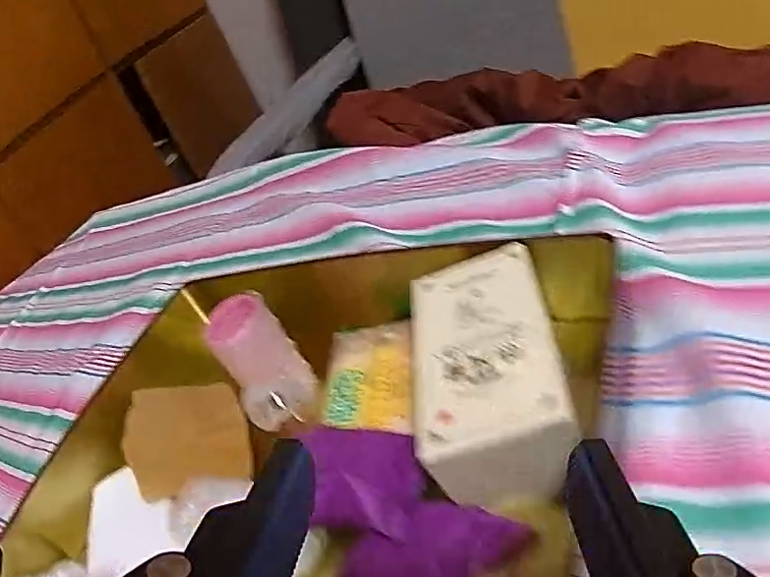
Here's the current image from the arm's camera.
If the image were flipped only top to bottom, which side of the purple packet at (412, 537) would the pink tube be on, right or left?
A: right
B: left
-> B
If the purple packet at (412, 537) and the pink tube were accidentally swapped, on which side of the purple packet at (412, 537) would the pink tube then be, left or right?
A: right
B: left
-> A
